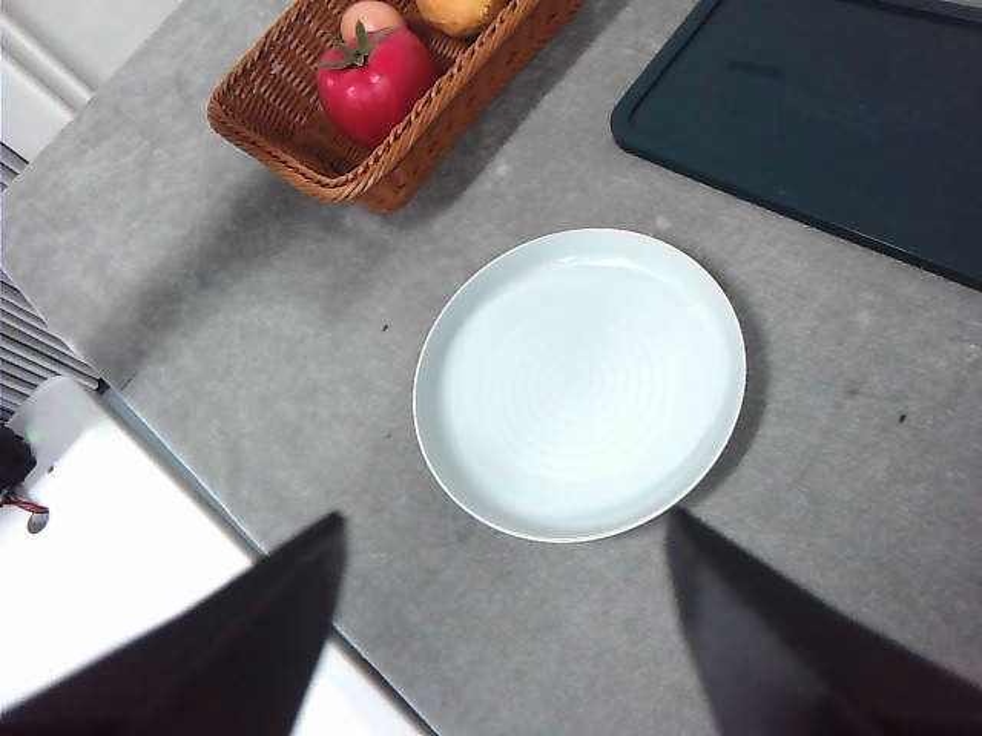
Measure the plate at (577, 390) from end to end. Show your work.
Physical size: about 18.4 cm
Edges: (459, 504), (697, 266)
Apparent size = sqrt((697 - 459)^2 + (504 - 266)^2) = 337 px
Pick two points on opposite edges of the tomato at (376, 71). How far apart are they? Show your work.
Physical size: about 8.1 cm
Edges: (331, 120), (411, 34)
Apparent size = sqrt((411 - 331)^2 + (120 - 34)^2) = 117 px
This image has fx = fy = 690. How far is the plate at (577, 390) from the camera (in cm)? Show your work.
Distance from the camera = focal length * physical size / apparent size = 690 * 18.4 / 337 = 37.7 cm
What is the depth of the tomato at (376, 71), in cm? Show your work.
Distance from the camera = focal length * physical size / apparent size = 690 * 8.1 / 117 = 47.8 cm
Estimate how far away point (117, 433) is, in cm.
49.8
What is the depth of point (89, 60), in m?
1.420
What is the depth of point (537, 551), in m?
0.362
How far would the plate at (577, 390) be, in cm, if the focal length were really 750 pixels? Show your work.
Distance from the camera = focal length * physical size / apparent size = 750 * 18.4 / 337 = 40.9 cm
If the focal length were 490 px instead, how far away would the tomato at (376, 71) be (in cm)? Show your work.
Distance from the camera = focal length * physical size / apparent size = 490 * 8.1 / 117 = 33.9 cm
